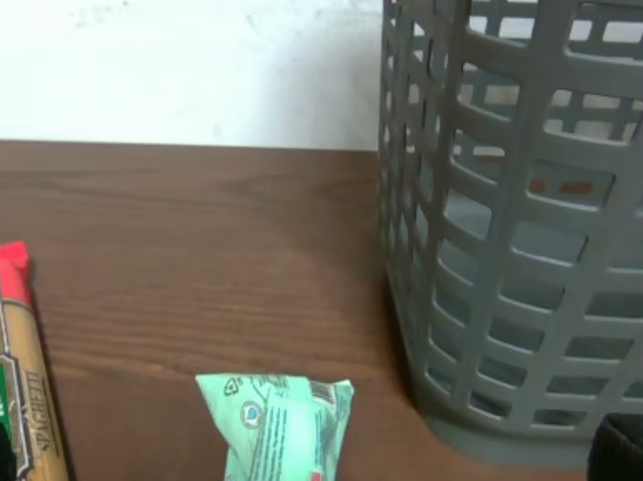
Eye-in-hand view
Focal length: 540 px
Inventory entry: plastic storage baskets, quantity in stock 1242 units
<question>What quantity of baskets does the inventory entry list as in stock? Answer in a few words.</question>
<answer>1242 units</answer>
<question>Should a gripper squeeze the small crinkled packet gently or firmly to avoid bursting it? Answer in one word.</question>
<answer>Gently</answer>
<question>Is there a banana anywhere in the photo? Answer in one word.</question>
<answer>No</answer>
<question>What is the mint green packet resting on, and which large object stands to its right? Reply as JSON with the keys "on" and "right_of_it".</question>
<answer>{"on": "brown wooden surface", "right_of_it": "grey plastic basket"}</answer>
<question>What's the approach-axis offset to the green packet @ [265, 460] from the fingertips, in inches? Leave out the unit.</question>
<answer>3.7</answer>
